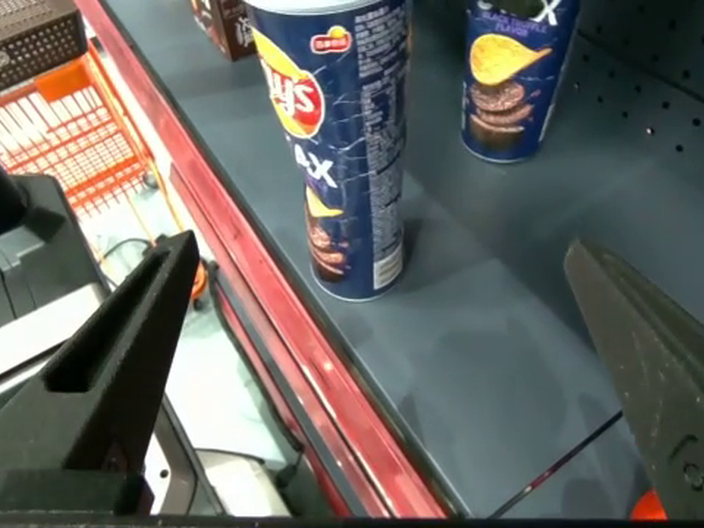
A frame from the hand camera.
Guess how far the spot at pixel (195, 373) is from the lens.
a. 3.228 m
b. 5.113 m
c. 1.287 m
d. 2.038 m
c. 1.287 m
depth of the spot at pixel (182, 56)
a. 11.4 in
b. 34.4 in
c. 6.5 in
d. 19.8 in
d. 19.8 in
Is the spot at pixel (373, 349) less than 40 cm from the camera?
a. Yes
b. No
a. Yes
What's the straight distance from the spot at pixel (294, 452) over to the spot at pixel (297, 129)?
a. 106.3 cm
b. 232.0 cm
a. 106.3 cm
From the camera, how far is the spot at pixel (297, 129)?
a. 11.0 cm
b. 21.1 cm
b. 21.1 cm
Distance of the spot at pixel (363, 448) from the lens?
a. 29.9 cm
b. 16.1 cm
a. 29.9 cm
